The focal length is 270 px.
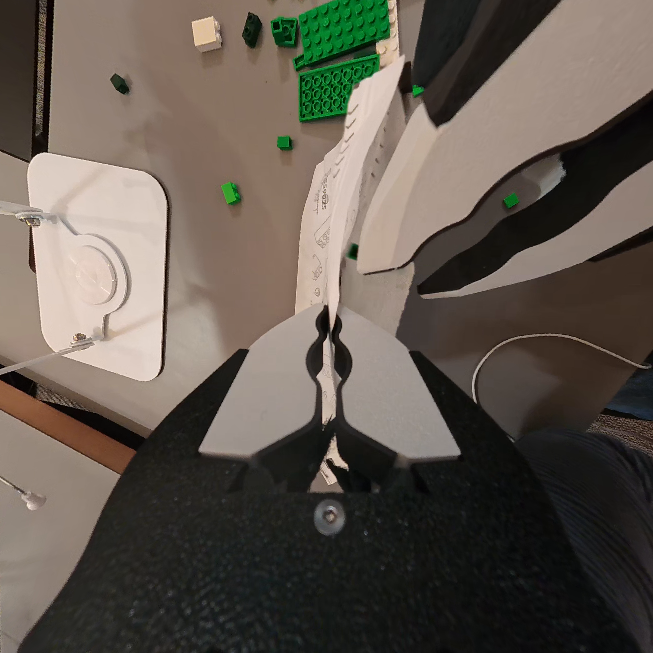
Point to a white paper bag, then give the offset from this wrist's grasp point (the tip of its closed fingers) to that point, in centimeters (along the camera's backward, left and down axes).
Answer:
[356,169], offset (3.3, -1.2, -5.4)

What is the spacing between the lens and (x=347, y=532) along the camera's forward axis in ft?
0.156

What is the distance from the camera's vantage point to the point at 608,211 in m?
0.076

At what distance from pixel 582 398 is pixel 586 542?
0.431ft

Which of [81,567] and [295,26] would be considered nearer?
[81,567]

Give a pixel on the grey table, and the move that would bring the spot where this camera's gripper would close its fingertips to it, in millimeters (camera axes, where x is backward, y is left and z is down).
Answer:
(198, 116), offset (-100, 115, -177)

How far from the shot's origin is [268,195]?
0.813 ft

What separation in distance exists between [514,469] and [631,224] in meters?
0.079

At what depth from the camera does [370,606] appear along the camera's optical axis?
40 millimetres

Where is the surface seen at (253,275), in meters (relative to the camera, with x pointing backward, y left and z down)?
(-0.269, 0.071, -0.050)

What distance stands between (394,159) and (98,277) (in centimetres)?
34.2

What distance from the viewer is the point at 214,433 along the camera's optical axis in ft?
0.222

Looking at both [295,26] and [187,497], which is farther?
[295,26]

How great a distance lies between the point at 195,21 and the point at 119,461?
1.422 ft

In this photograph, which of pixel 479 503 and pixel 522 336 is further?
pixel 522 336

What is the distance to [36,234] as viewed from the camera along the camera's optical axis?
11.98 inches

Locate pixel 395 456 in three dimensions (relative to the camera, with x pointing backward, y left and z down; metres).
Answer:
(-0.064, -0.016, 0.030)

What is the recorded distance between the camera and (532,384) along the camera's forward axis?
0.781ft

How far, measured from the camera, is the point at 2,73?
0.892 feet
